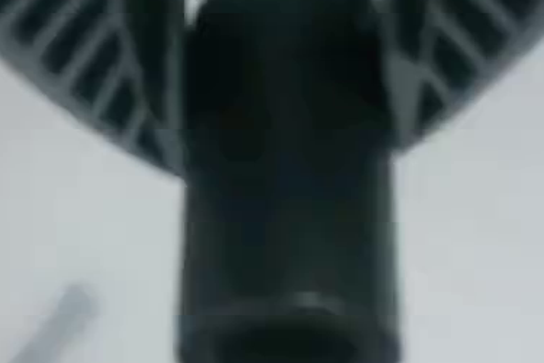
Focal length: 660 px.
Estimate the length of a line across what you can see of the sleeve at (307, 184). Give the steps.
Real size ~ 3.1 cm
Edges: (186, 184), (392, 184)
Size in pixels = 392 - 186 = 206 px
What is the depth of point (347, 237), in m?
0.089
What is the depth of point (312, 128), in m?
0.095
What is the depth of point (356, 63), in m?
0.102
